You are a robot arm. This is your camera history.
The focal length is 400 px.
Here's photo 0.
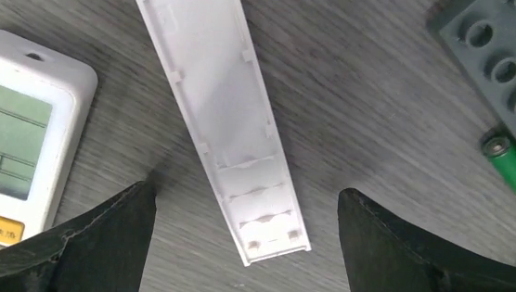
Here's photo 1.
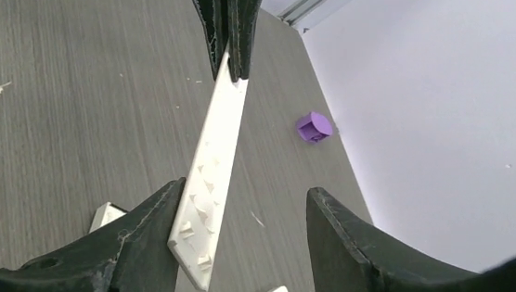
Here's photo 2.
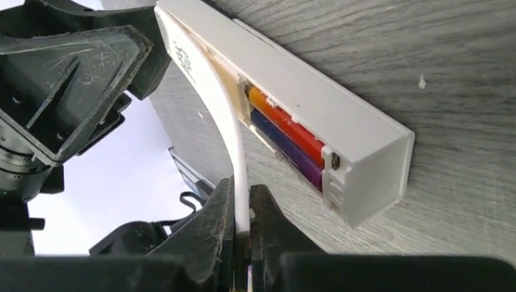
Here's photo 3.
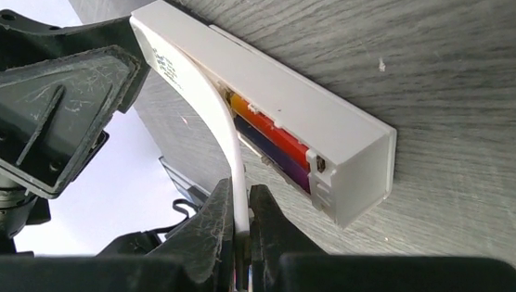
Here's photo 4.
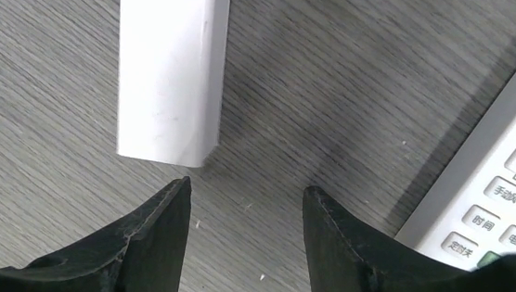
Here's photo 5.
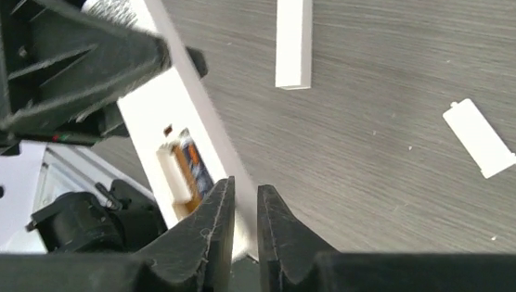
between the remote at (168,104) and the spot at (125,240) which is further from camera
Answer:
The spot at (125,240).
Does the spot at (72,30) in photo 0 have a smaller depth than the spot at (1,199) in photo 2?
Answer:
Yes.
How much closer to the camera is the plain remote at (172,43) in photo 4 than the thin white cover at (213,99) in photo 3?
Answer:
2.5 centimeters.
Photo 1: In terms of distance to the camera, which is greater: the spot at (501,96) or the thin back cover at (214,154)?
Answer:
The spot at (501,96).
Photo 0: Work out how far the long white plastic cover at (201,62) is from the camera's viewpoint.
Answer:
12.7 centimeters.
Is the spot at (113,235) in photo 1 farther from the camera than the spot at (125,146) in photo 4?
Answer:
No.
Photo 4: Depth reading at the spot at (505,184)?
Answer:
12.0 centimeters.
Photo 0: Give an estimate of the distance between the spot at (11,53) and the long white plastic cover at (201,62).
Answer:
5.4 centimeters.
